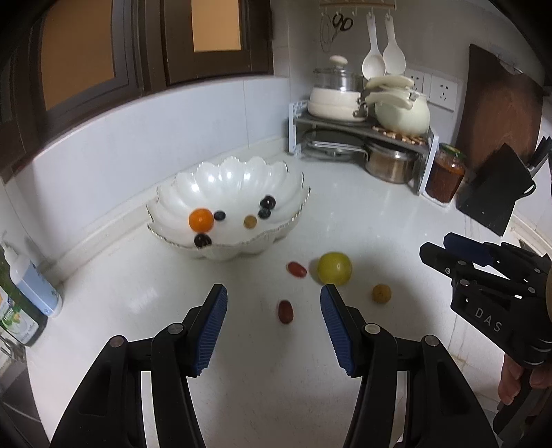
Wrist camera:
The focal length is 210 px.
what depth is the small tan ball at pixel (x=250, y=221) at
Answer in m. Approx. 0.356 meters
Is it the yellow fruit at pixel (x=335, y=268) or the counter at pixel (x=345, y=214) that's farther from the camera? The counter
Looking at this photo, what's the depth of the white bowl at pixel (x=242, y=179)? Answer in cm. Approx. 45.2 centimeters
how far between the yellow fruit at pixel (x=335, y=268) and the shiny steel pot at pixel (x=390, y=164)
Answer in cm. Approx. 37.6 centimeters
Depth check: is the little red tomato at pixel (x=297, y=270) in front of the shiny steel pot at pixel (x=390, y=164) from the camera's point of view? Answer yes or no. Yes
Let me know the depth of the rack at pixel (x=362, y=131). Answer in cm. Approx. 44.4 centimeters
